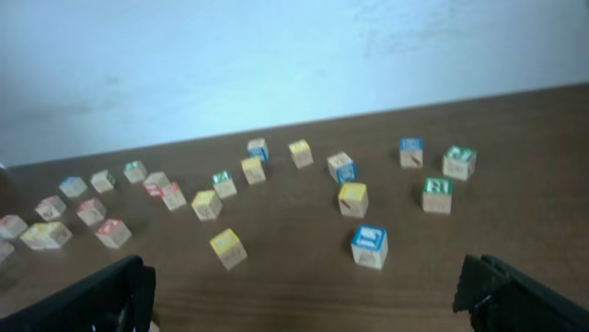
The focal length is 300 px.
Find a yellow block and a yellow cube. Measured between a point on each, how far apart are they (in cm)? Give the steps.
Yellow block: at (225, 240), depth ≈ 37.2 cm
Yellow cube: at (352, 197), depth ≈ 37.8 cm
Offset across the image ≈ 16.8 cm
Depth offset = 37.8 − 37.2 = 0.6 cm
Straight-line distance = √(offset across the image² + depth offset²) = √(16.8² + 0.6²) = 16.8 cm
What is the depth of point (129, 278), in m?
0.077
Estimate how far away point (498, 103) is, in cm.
53.7
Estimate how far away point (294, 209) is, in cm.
43.5
